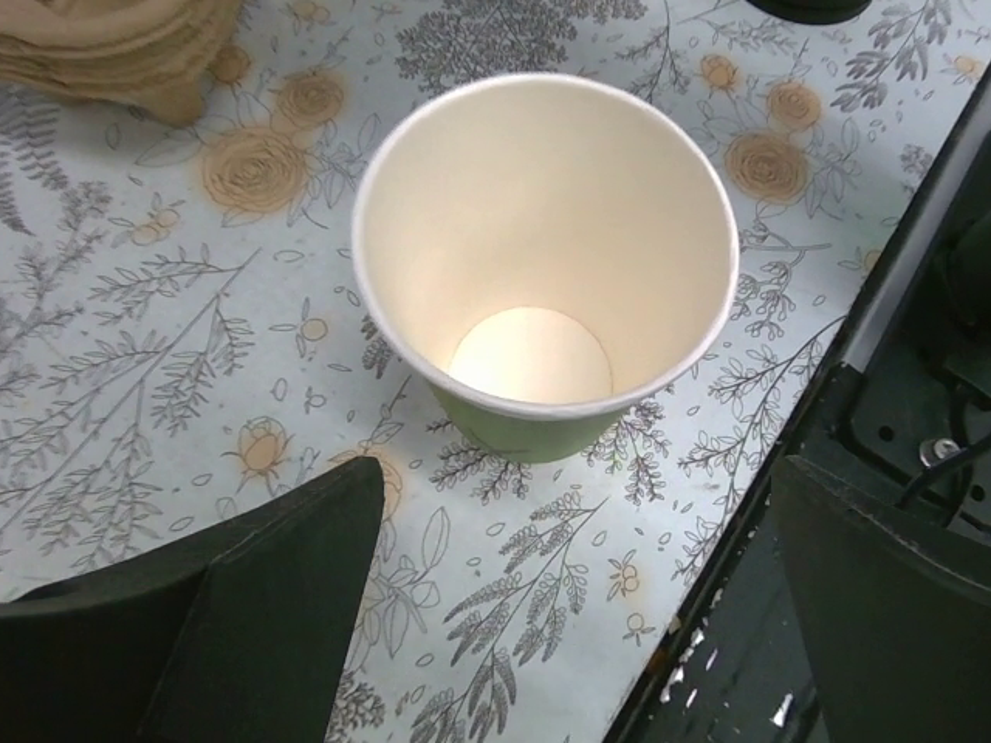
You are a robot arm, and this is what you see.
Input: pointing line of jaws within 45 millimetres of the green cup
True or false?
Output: True
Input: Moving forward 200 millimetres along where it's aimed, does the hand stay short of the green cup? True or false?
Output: False
